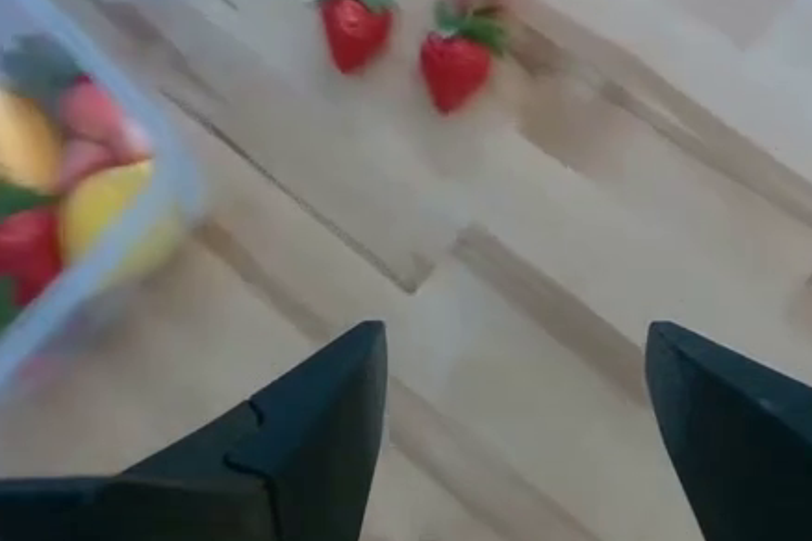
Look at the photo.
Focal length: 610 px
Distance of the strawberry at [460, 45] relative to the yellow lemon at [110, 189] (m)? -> 0.163
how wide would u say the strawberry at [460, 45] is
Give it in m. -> 0.031
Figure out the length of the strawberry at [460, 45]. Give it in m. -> 0.045
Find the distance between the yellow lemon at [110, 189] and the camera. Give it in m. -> 0.258
